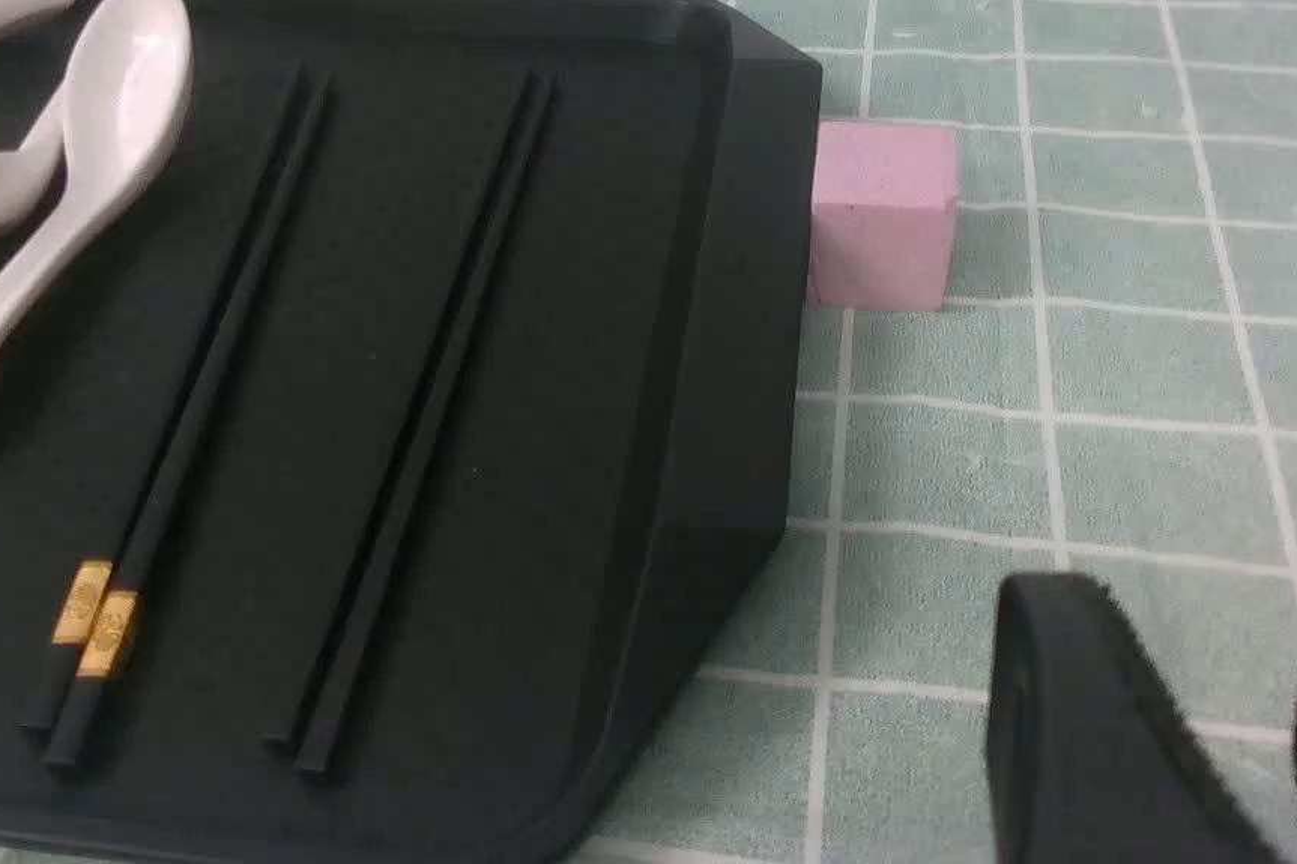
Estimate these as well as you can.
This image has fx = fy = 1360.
The pale pink cube at pixel (879, 217): how wide? [inches] Just the number. -> 1.4
Estimate the physical length of the pale pink cube at pixel (879, 217) from the picture. [inches] Just the number. -> 2.0
What distance separates the chopsticks at pixel (193, 385) from the tablecloth at pixel (1170, 278)? [inches] Just the number. -> 10.3
